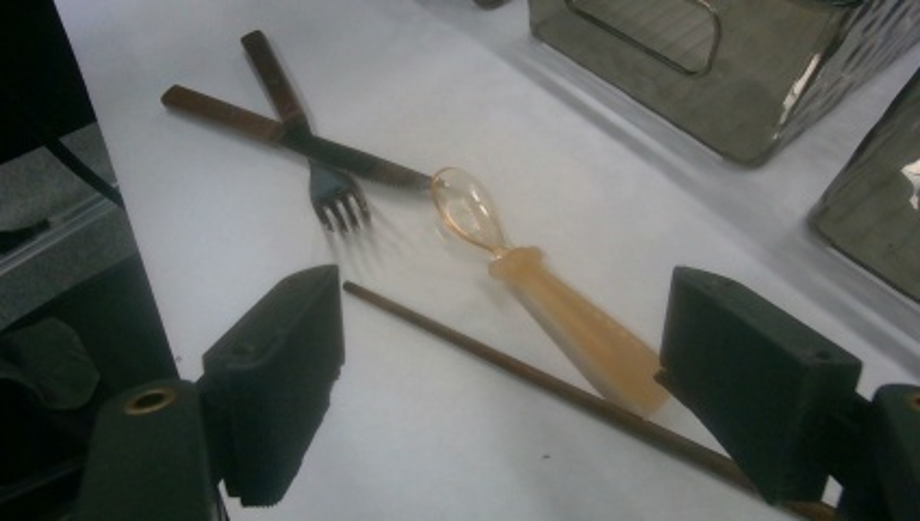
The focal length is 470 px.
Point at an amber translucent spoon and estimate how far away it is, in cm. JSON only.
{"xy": [610, 357], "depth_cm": 17.2}
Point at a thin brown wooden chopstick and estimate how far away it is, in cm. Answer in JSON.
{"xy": [662, 439], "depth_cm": 15.8}
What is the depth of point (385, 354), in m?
0.190
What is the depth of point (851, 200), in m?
0.164
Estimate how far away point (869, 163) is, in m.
0.152
